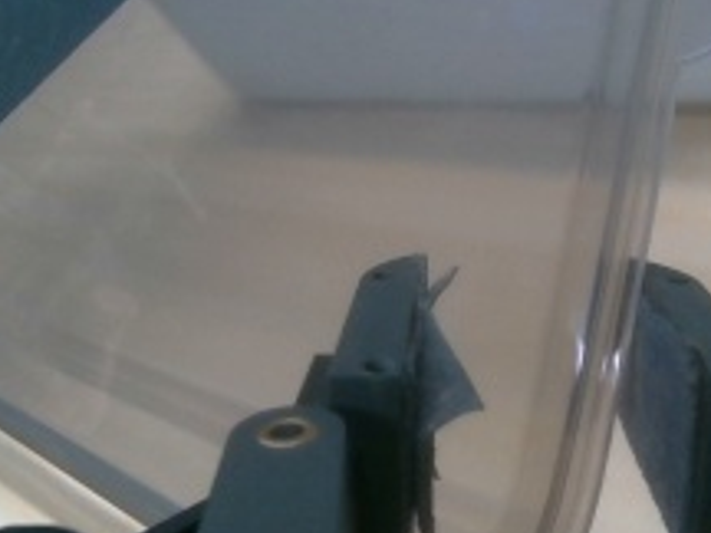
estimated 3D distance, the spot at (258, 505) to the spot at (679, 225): 17.5 cm
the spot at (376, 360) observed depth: 7.5 cm
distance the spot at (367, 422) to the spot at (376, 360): 0.6 cm
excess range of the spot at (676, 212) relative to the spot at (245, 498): 14.0 cm
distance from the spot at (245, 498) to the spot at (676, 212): 17.8 cm
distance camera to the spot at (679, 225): 19.9 cm
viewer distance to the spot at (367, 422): 7.4 cm
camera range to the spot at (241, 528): 5.9 cm
